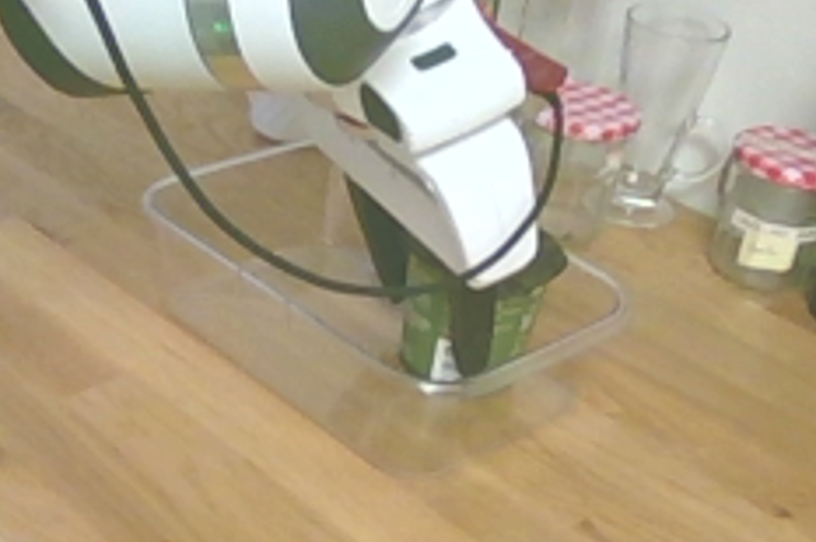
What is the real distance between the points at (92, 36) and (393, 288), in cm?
30.3
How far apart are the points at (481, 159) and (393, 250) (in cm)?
18.0
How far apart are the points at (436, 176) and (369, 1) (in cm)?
11.0
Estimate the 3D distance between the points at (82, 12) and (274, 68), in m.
0.086
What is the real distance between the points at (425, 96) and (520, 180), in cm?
6.2
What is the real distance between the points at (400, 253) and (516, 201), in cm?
17.3
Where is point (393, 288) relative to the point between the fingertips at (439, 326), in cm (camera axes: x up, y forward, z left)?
2.6, 2.1, 2.6
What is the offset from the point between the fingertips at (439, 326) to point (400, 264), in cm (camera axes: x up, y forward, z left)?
3.9, 1.2, 2.2
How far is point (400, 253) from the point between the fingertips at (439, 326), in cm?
5.1
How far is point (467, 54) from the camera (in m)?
0.634
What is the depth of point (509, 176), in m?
0.642
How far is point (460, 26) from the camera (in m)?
0.644
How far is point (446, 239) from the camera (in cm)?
67.5
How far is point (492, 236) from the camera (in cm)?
65.3
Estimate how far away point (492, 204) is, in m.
0.645
